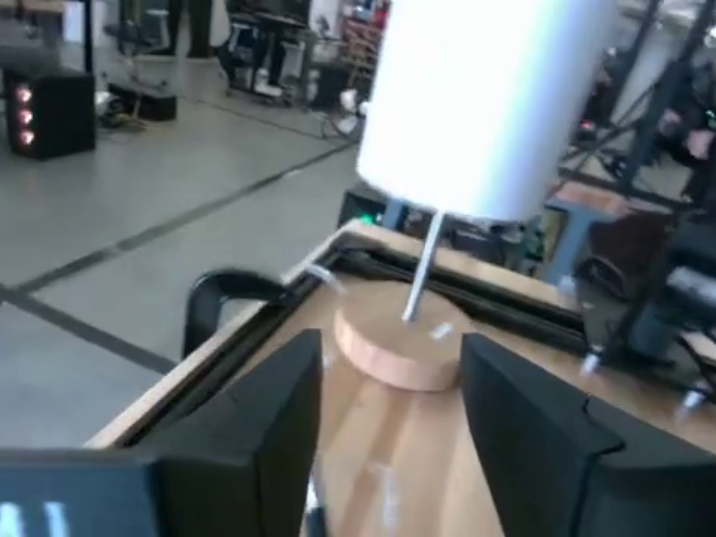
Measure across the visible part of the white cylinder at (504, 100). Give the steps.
True size ≈ 15.1 cm
Endpoints: (377, 71), (578, 118)
Size in the image = √((578 - 377)² + (118 - 71)²) = 206 px
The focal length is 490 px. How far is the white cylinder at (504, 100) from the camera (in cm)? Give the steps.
Depth = focal length × true size / size in the image = 490 × 15.1 / 206 = 35.9 cm
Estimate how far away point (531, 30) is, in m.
0.313
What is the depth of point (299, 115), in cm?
527.1
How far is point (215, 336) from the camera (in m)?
0.421
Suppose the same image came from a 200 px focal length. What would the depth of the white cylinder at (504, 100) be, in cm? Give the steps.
Depth = focal length × true size / size in the image = 200 × 15.1 / 206 = 14.7 cm
